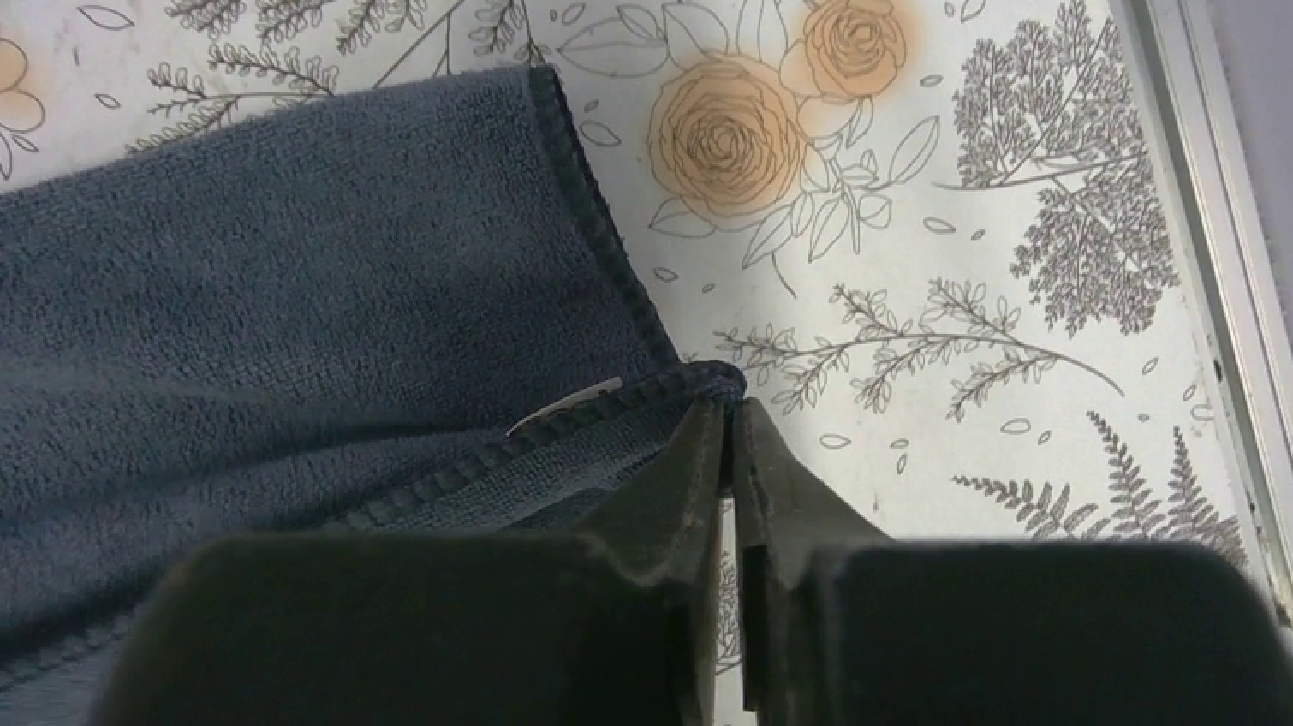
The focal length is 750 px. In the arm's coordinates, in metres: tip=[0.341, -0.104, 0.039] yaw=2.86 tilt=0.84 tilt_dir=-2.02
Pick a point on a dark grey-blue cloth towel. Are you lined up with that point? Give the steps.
Dark grey-blue cloth towel: pixel (315, 290)
Going straight down, the gripper lands at: (704, 386)
Offset right in the picture ~ -0.087 m
Offset up in the picture ~ 0.025 m
Picture right, in the arm's axes = (cos(yaw), sin(yaw)) = (cos(2.86), sin(2.86)) = (-0.961, 0.278)
Picture up, in the arm's axes = (-sin(yaw), cos(yaw)) = (-0.278, -0.961)
Move = offset right * picture right + offset up * picture up = -0.087 * (-0.961, 0.278) + 0.025 * (-0.278, -0.961) = (0.077, -0.048) m
New position = tip + move = (0.341, -0.104) + (0.077, -0.048) = (0.418, -0.152) m
Distance to move = sqrt(0.077**2 + (-0.048)**2) = 0.091 m
Lined up (within 0.02 m)? 0.091 >= 0.02, so no
